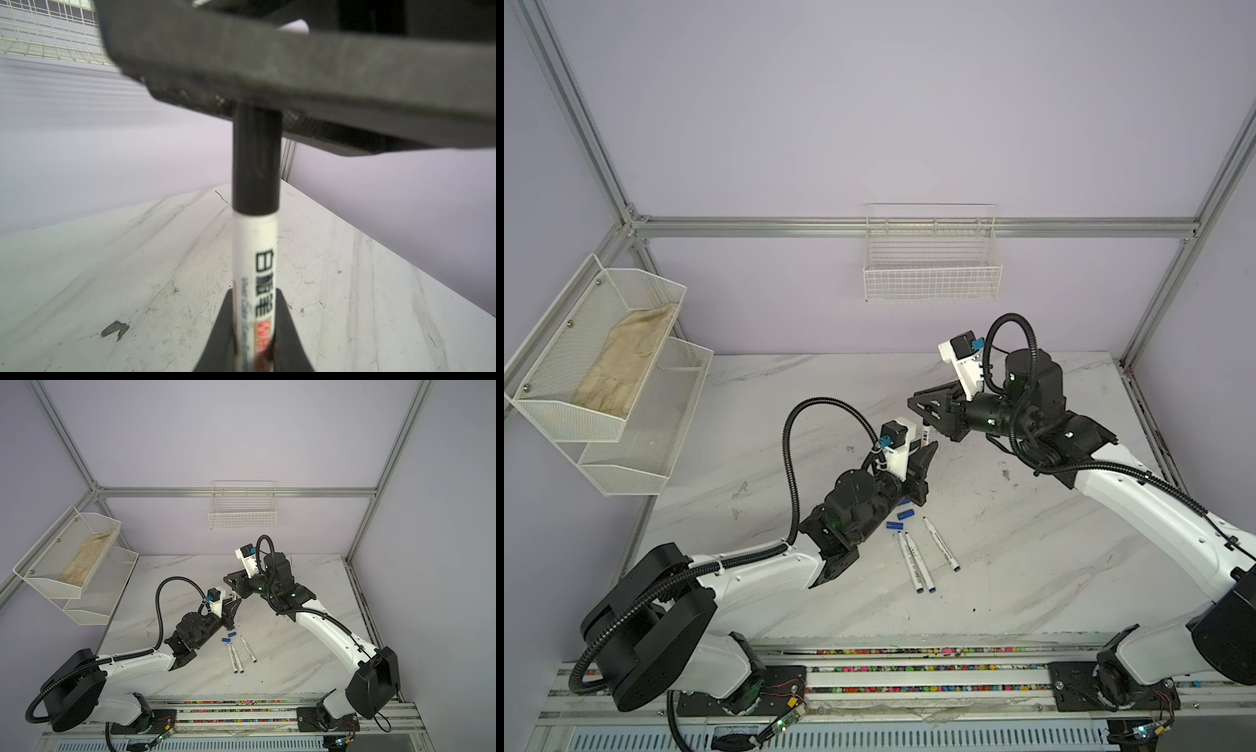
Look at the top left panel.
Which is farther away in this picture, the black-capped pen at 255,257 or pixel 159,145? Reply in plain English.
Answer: Of the black-capped pen at 255,257 and pixel 159,145, the more distant from the viewpoint is pixel 159,145.
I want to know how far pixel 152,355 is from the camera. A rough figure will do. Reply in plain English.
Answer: From the lens, pixel 152,355 is about 28 centimeters away.
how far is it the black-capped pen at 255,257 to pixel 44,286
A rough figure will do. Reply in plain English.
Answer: In the real scene, the black-capped pen at 255,257 and pixel 44,286 are separated by 44 centimeters, point to point.
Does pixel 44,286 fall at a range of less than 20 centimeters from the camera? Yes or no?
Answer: no
